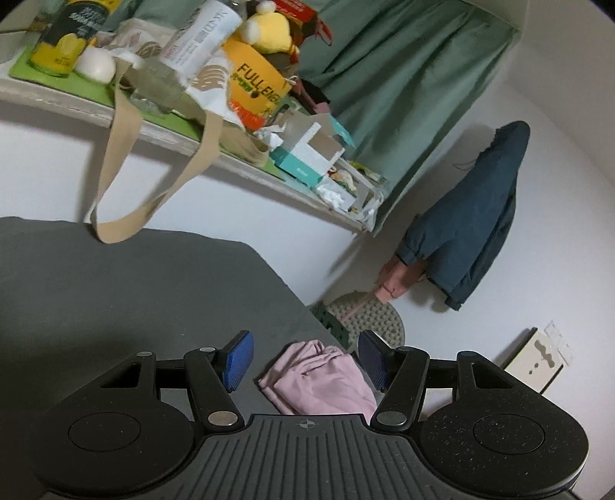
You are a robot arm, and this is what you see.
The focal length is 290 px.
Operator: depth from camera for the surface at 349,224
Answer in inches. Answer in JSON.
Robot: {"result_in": 42.2}
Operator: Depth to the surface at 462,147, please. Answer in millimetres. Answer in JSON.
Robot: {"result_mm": 1371}
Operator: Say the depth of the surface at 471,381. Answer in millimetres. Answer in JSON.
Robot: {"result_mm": 73}
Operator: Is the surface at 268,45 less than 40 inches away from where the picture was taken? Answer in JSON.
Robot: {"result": true}
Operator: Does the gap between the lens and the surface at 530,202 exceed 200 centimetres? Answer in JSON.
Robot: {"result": false}
